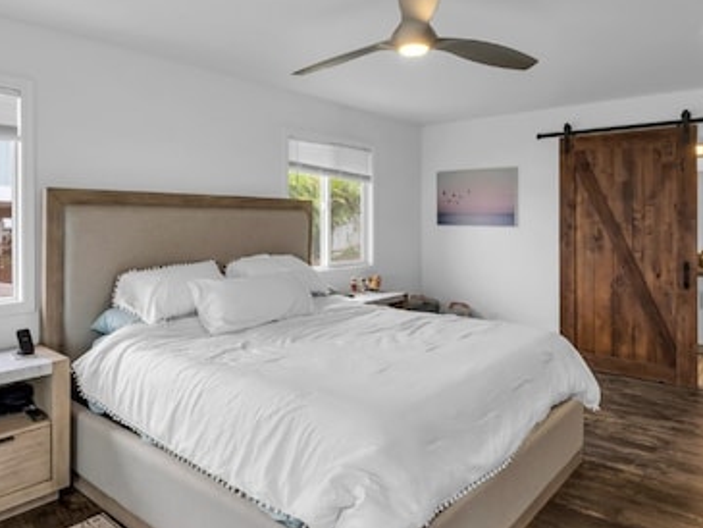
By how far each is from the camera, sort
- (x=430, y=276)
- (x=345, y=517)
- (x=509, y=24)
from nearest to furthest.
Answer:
(x=345, y=517), (x=509, y=24), (x=430, y=276)

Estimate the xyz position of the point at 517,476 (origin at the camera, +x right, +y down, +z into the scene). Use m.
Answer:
(0.70, 0.90, 2.29)

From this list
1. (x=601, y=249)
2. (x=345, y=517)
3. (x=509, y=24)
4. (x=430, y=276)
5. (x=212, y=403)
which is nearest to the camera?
(x=345, y=517)

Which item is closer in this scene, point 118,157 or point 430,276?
point 118,157

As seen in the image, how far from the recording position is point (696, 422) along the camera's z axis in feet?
12.4

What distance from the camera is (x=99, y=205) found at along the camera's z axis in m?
3.10

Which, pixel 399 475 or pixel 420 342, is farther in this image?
pixel 420 342

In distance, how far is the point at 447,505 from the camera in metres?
1.85

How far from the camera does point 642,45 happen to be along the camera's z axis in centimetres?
330

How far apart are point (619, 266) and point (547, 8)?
290 centimetres

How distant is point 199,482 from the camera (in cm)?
201

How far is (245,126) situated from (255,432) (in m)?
2.81

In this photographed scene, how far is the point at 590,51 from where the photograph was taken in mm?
3400

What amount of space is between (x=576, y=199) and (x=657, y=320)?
4.17ft

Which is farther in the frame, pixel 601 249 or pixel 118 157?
pixel 601 249

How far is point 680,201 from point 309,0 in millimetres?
3668

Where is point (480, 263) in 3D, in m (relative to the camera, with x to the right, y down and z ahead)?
(1.36, -0.02, 5.67)

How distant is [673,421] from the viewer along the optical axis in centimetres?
380

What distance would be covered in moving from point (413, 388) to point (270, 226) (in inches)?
94.9

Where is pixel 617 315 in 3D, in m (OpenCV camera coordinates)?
(2.41, 0.46, 4.91)

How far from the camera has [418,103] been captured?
4.83 meters

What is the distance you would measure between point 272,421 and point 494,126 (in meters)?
4.50

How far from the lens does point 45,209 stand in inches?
114
